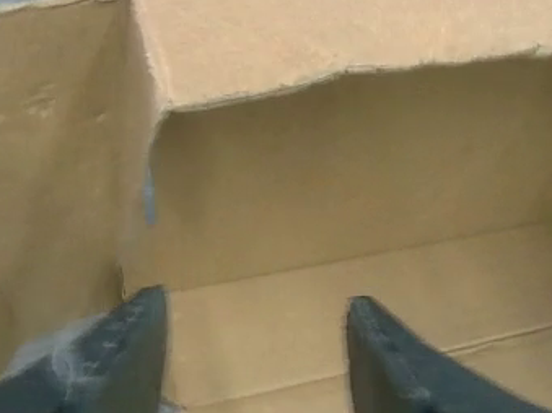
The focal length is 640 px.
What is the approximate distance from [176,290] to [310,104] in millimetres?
133

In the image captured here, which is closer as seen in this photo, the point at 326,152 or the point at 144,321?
the point at 144,321

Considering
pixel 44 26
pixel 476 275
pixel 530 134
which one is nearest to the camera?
pixel 44 26

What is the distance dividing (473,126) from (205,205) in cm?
12.0

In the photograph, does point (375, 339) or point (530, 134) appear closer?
point (375, 339)

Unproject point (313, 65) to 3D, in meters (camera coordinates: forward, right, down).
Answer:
(0.179, 0.010, -0.039)

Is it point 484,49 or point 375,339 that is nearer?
point 375,339

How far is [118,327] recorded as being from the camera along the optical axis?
11.7cm

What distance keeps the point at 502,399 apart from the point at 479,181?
0.805 feet

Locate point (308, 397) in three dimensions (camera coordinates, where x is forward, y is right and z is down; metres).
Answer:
(0.306, 0.016, 0.093)

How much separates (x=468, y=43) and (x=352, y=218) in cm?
13.5

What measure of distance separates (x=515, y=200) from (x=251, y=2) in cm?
21.3

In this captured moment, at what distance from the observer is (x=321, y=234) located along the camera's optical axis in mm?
319

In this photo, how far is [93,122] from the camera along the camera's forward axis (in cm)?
22.0

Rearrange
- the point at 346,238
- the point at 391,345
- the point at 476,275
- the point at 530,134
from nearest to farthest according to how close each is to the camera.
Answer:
the point at 391,345
the point at 530,134
the point at 346,238
the point at 476,275

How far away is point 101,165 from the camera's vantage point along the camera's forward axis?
0.776 ft

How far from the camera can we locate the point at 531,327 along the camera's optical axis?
341 millimetres

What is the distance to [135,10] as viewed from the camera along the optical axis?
18.3 cm

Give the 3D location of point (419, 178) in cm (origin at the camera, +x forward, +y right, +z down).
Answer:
(30.1, 6.7, -1.3)

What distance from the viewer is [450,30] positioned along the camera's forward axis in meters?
0.195

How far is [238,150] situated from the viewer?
25.1 cm

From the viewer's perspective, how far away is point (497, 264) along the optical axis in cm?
35.8

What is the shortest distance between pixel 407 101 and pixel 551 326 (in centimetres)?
16.8
